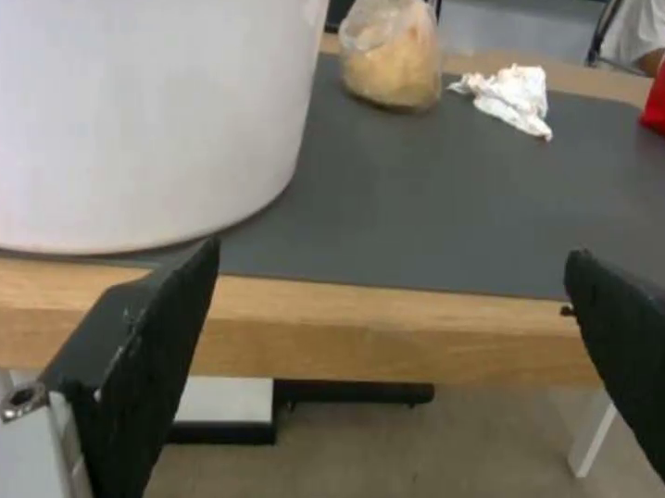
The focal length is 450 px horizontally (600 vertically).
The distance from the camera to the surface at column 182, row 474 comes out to 106.6 centimetres.
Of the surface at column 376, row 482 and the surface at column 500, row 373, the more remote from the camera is the surface at column 376, row 482.
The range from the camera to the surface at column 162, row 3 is 13.8 centimetres.
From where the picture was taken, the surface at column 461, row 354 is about 18.2 centimetres away.
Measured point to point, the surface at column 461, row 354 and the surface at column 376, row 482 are 100.9 centimetres apart.
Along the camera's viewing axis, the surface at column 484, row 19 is 309.4 centimetres out.
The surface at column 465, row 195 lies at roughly 27.4 centimetres from the camera.
